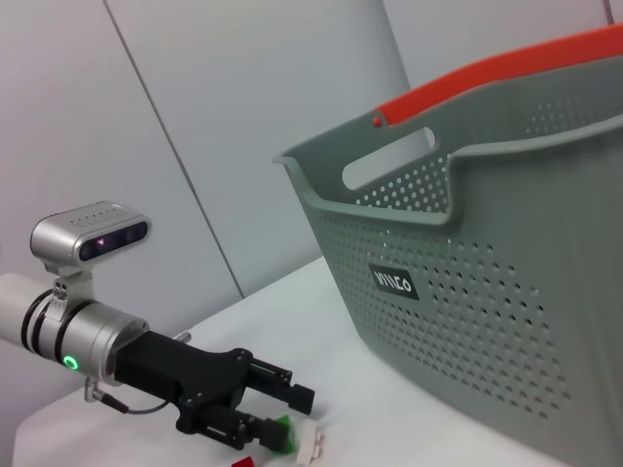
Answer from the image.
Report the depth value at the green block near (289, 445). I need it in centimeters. 45.6
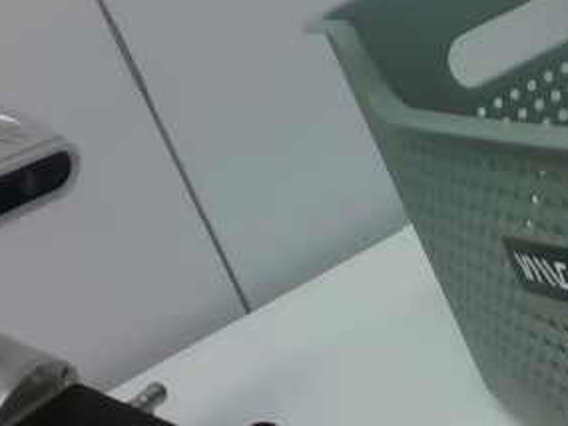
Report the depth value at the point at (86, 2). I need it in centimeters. 77.8
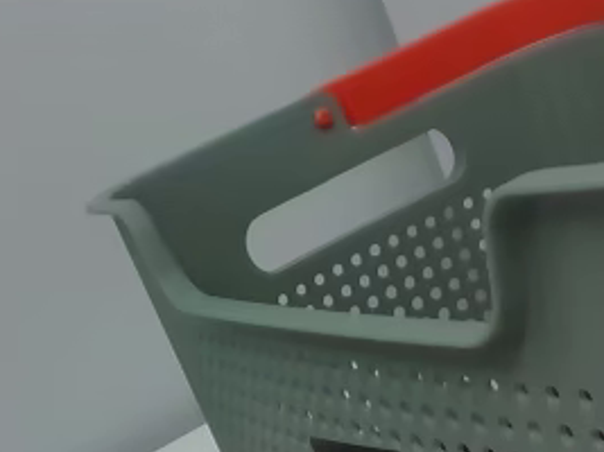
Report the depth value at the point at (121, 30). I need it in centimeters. 84.1
